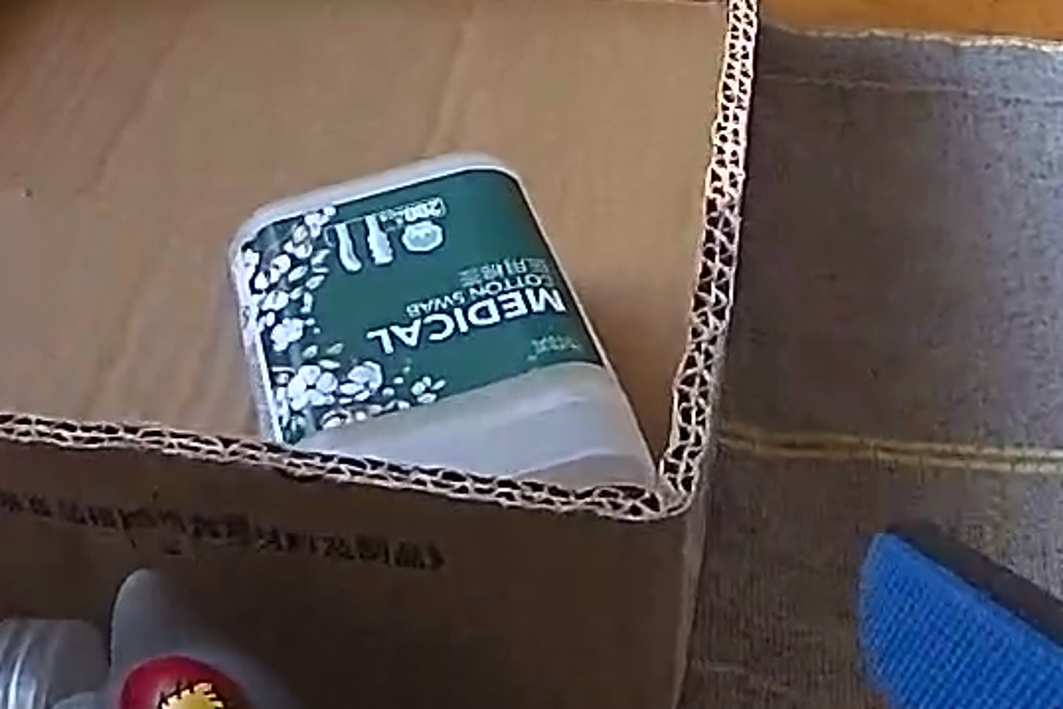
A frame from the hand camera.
pixel of the open cardboard box:
(x=129, y=488)
green label pixel:
(x=425, y=330)
